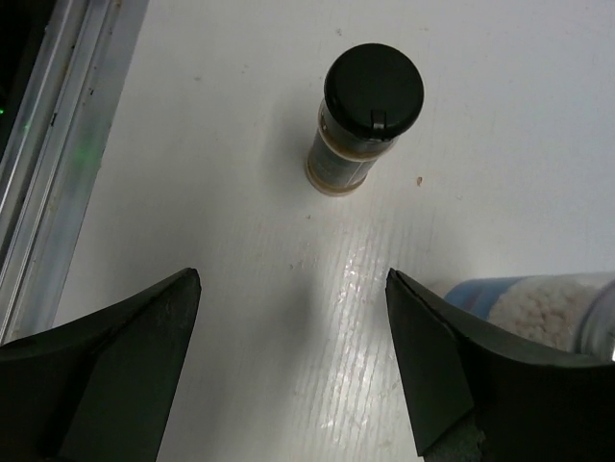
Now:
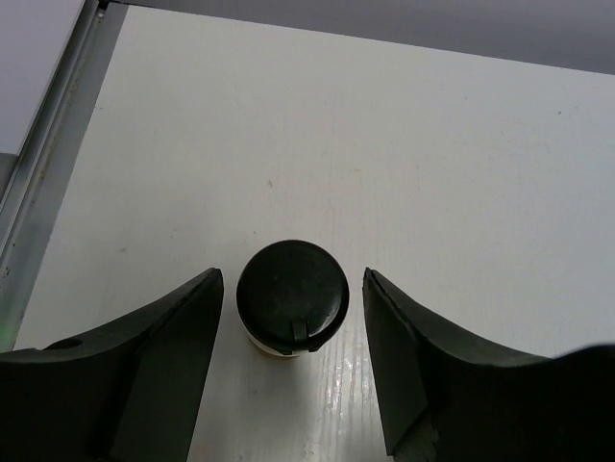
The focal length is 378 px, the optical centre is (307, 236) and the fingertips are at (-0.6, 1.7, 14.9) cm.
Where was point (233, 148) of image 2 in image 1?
out of view
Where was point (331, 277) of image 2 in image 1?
[410, 80]
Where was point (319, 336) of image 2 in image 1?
[393, 128]
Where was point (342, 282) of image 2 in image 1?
[420, 87]
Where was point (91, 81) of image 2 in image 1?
out of view
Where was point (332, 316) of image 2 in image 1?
[407, 113]
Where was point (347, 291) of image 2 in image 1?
[422, 97]
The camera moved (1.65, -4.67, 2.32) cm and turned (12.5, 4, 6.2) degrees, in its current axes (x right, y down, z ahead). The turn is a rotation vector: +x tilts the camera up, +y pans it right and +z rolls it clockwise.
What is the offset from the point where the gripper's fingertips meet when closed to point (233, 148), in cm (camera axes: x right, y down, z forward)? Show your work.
In image 1: out of view, so can't triangulate
Depth by eye ~ 27.2 cm
Right of the camera = (x - centre x) * depth / focal length = (233 - 307) * 27.2 / 378 = -5.3 cm
Down from the camera = (y - centre y) * depth / focal length = (148 - 236) * 27.2 / 378 = -6.3 cm
Offset = (right, down, depth) - fingertips = (-5.3, -6.3, 27.2) - (-0.6, 1.7, 14.9) = (-4.7, -8.0, 12.3) cm
Between the fingers? no
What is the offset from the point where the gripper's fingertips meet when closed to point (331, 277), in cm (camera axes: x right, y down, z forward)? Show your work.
In image 1: (410, 80)
Lens distortion: small
Without the rotation = (410, 80) rotated by (-12.5, -4, -6.2) degrees = (365, 163)
Disparity in y = 163 - 277 = -114 px
Pixels from centre = 163 - 236 = -73 px
Depth = (focal length * move down - pixels from centre * move ahead) / disparity = (378 * (-4.67) - (-73) * 2.32) / (-114) = (-1765.26 - (-169.36)) / (-114) = -1595.9 / (-114) = 14.0 cm
Right of the camera = (x - centre x) * depth / focal length = (331 - 307) * 14.0 / 378 = 0.9 cm
Down from the camera = (y - centre y) * depth / focal length = (277 - 236) * 14.0 / 378 = 1.5 cm
Offset = (right, down, depth) - fingertips = (0.9, 1.5, 14.0) - (-0.6, 1.7, 14.9) = (1.5, -0.2, -0.9) cm
Between the fingers? yes
